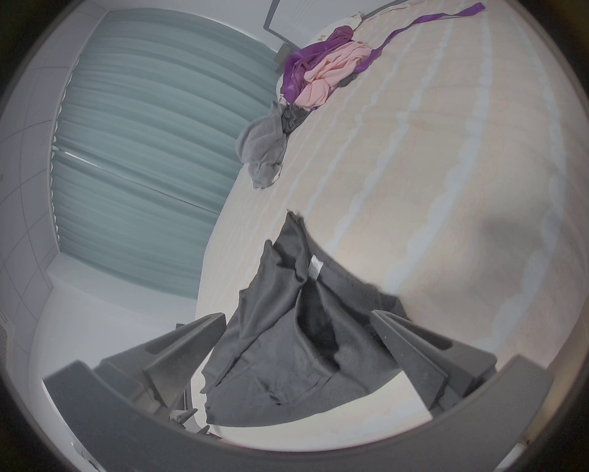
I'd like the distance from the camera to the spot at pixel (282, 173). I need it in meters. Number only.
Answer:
0.359
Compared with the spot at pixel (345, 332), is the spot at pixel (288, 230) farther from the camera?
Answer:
Yes
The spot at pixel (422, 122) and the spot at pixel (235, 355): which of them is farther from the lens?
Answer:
spot at pixel (235, 355)
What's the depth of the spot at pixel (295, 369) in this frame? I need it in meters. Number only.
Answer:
0.124
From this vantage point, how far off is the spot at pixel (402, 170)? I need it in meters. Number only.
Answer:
0.121
